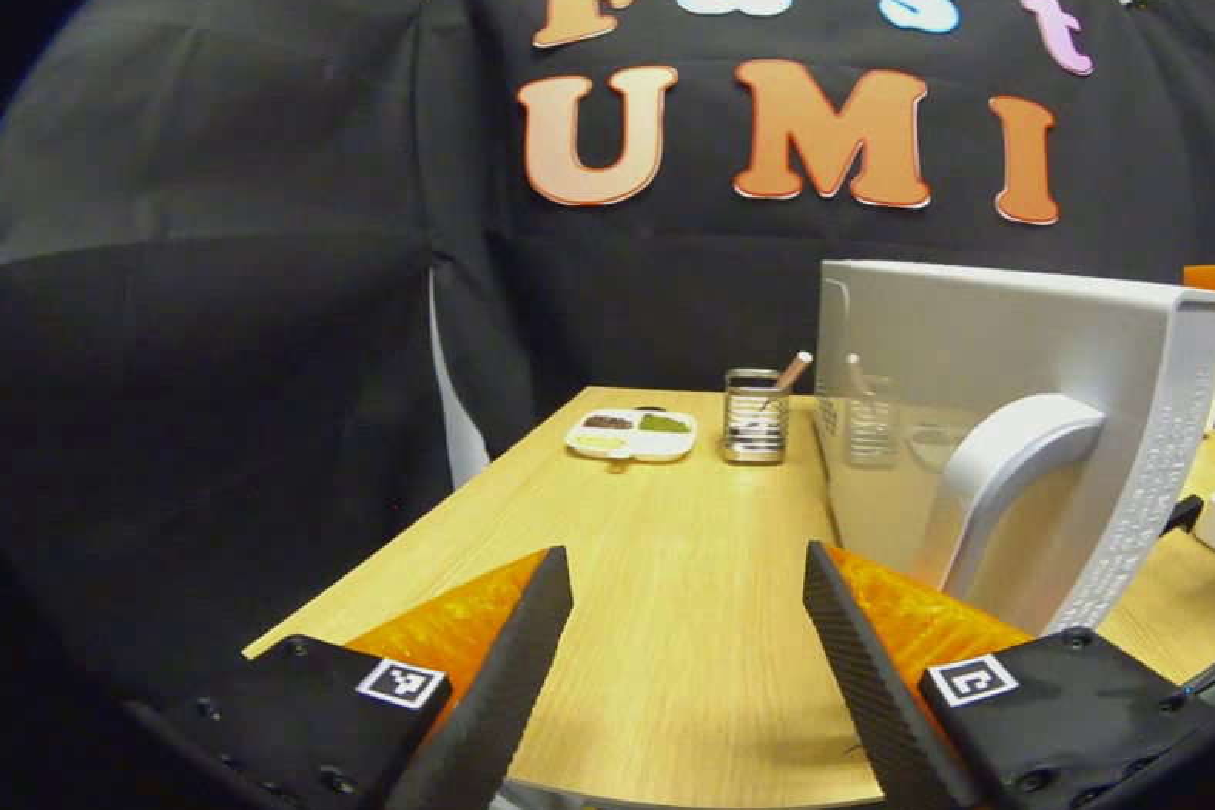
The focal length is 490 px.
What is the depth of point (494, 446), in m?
1.128
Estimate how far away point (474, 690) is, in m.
0.066
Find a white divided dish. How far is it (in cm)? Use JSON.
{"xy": [640, 443], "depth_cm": 61.3}
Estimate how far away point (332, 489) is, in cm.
68.3
